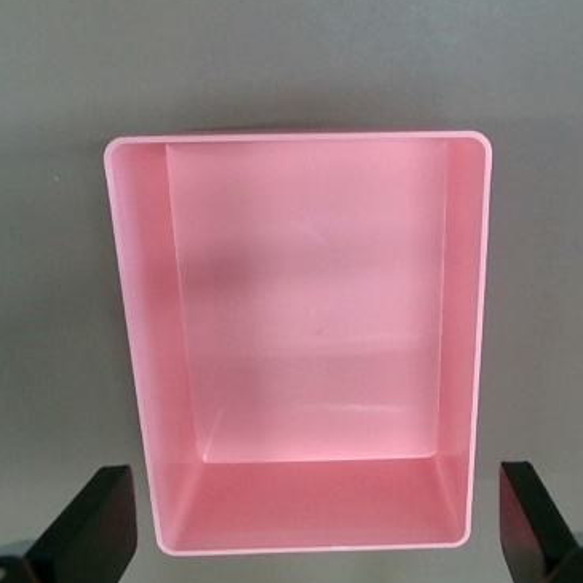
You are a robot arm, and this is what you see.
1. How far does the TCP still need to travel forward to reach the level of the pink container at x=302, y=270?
0.348 m.
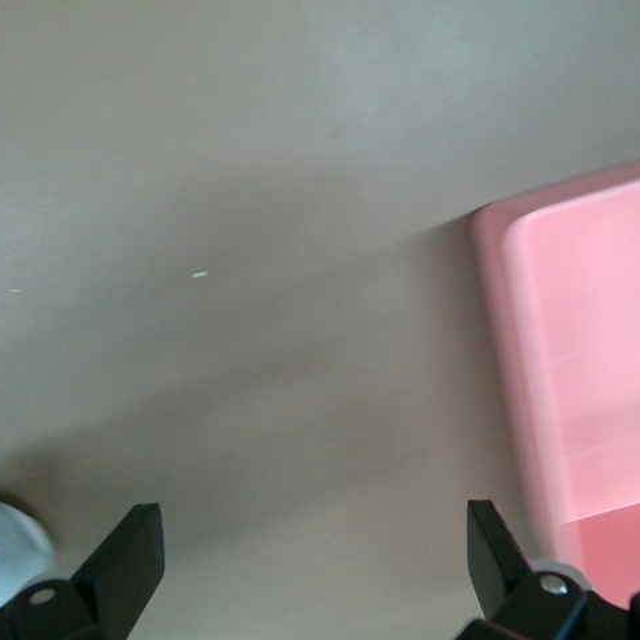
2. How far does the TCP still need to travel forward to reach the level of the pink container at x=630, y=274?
0.235 m.
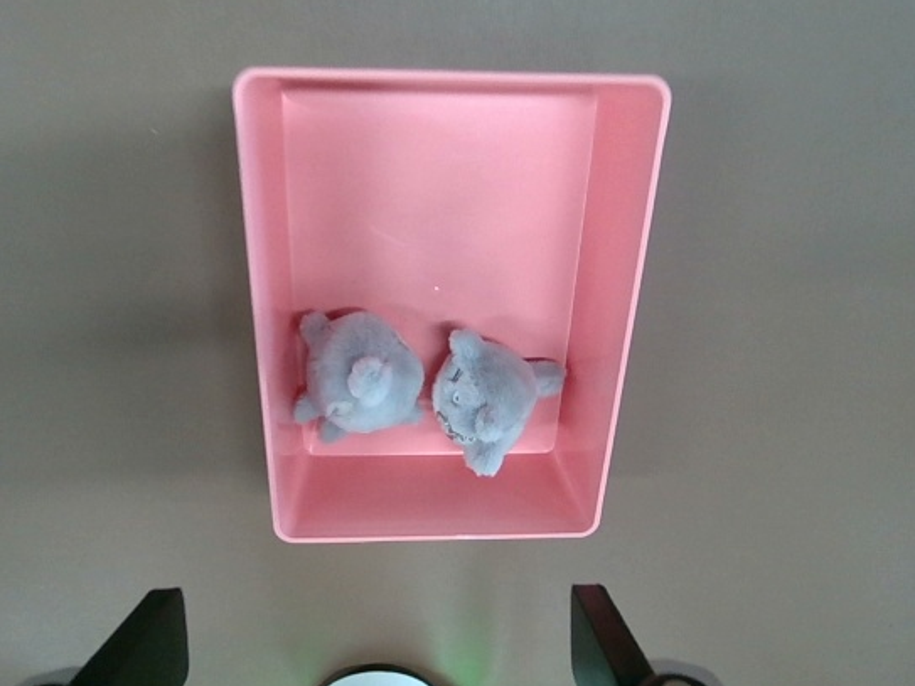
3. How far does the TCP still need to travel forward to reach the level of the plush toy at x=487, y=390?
0.305 m.
